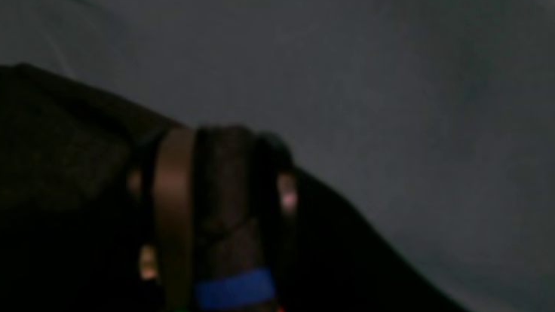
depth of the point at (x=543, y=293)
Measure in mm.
around 102 mm
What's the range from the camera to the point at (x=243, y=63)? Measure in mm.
around 137 mm
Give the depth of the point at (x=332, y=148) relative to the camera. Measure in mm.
around 123 mm
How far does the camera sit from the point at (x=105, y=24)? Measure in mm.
around 164 mm
